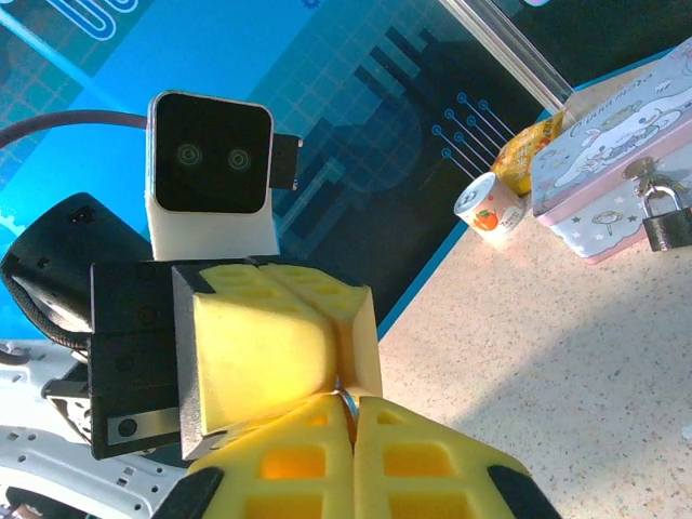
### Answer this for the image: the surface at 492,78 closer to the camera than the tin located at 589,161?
nope

